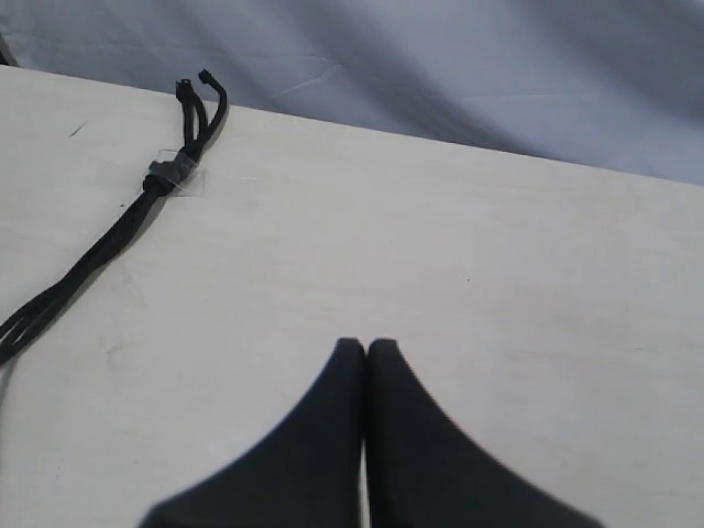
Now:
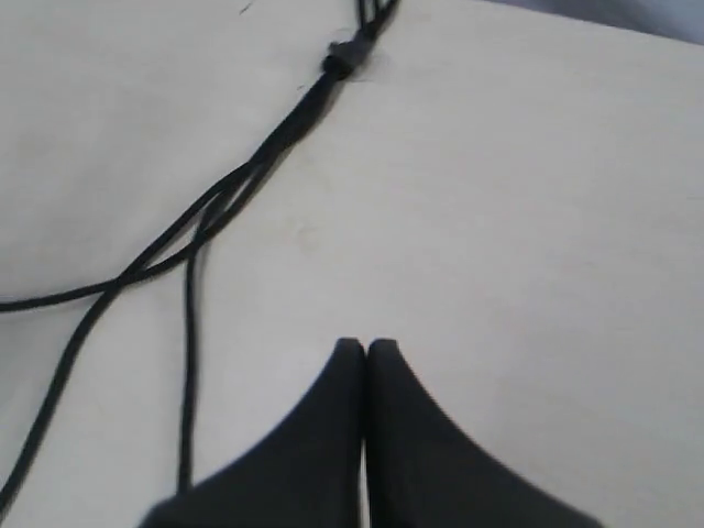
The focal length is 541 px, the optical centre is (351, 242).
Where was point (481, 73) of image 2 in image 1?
[295, 184]
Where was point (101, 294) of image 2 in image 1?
out of view
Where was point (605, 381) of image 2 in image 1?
hidden
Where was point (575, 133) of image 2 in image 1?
[377, 235]
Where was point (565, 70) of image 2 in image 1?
[368, 180]
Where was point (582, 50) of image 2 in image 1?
[382, 161]
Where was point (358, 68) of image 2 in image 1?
[180, 185]
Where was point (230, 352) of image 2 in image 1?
[27, 489]
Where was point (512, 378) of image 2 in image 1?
hidden
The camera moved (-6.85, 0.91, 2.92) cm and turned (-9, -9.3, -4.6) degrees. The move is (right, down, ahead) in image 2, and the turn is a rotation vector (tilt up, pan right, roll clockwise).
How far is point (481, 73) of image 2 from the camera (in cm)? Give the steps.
In image 1: (295, 184)
Lens distortion: small
With the camera's turn undone = (295, 184) rotated by (9, 9.3, 4.6) degrees = (391, 95)
Shift in x = 391 − 481 = -90 px
Pixels from centre = 391 − 351 = 40 px
Depth = (focal length × move right − pixels from centre × move ahead) ÷ shift = (541 × (-6.85) − 40 × 2.92) ÷ (-90) = (-3705.85 − 116.8) ÷ (-90) = -3822.65 ÷ (-90) = 42.5 cm
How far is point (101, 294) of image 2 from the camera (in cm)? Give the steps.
In image 1: out of view, so can't triangulate
Depth ≈ 36.6 cm
